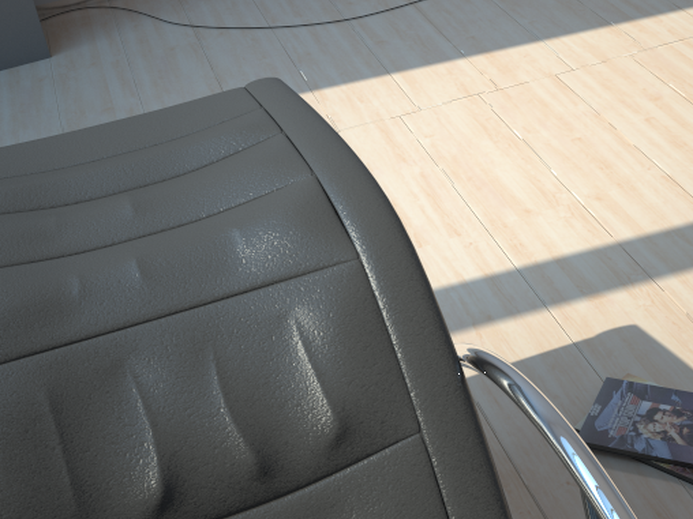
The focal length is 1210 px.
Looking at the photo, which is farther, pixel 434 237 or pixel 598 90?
pixel 598 90

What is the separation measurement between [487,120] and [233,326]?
1.91m

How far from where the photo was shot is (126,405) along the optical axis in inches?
63.3

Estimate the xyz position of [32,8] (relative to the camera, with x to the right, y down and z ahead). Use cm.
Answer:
(-107, -86, 425)

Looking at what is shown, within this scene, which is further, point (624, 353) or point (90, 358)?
point (624, 353)

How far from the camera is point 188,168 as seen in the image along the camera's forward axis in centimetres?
197

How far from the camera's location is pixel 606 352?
247 cm

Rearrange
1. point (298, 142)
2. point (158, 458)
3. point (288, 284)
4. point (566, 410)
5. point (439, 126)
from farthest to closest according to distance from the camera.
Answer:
point (439, 126), point (566, 410), point (298, 142), point (288, 284), point (158, 458)

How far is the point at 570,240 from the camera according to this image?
2833 mm

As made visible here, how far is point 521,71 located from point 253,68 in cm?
91

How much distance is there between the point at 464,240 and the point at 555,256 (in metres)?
0.24

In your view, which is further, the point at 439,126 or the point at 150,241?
the point at 439,126

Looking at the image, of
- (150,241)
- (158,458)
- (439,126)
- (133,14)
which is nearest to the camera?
(158,458)

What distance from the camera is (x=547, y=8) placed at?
13.3 feet

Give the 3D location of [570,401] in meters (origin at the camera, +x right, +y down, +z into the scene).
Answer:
(0.44, 0.28, 2.36)

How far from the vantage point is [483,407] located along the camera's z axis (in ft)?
7.86

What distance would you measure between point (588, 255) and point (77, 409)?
1.49m

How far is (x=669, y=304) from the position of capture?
256 centimetres

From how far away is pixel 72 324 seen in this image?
1.67 m

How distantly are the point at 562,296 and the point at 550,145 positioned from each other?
706 mm

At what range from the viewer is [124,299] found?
1.70 meters

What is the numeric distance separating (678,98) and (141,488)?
2272mm

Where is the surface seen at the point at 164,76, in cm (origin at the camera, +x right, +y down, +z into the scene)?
(-60, -60, 404)
